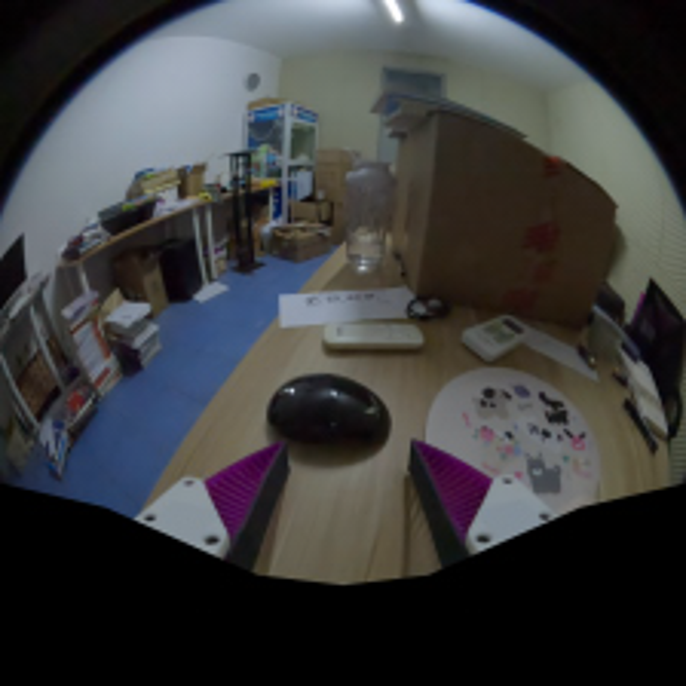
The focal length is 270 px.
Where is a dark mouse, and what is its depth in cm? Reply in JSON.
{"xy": [313, 408], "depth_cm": 20.4}
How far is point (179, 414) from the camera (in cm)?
104.5
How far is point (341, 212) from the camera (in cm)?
291.2
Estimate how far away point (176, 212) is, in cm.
152.0
